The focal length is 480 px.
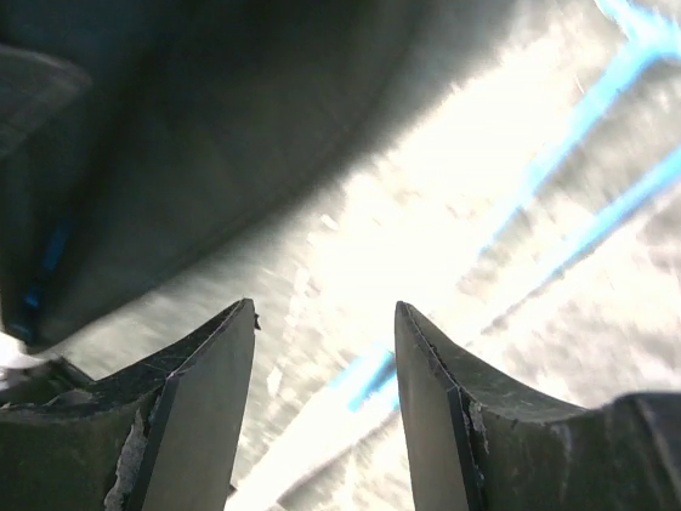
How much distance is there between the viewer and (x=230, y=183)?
31.5 centimetres

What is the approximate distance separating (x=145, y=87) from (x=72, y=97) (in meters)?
0.044

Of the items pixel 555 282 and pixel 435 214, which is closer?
pixel 555 282

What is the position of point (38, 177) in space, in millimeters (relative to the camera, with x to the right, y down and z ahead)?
(-184, -47, 287)

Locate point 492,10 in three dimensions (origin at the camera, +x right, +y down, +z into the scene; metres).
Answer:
(0.087, -0.141, 0.271)

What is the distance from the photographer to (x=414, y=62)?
29.6 centimetres

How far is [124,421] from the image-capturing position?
0.206ft

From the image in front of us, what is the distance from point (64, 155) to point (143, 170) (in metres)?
0.047

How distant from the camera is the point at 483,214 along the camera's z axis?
28.7 centimetres

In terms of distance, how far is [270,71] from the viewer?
11.67 inches

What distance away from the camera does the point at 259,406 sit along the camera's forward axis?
1.284 feet

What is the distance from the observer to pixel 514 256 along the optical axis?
0.282 metres

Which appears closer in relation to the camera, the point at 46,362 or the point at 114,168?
the point at 114,168

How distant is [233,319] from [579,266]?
214 millimetres

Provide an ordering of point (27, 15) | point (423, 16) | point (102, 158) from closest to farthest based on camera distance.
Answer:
point (27, 15) < point (423, 16) < point (102, 158)

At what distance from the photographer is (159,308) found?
1.431 ft

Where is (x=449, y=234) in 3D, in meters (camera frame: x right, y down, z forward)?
(0.068, -0.013, 0.299)

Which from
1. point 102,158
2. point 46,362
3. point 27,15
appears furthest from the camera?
point 46,362

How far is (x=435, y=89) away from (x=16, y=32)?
0.234 meters

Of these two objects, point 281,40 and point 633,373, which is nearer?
point 633,373

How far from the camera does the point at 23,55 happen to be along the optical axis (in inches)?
9.90

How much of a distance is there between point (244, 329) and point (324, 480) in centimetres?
28.0

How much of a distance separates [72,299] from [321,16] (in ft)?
0.846
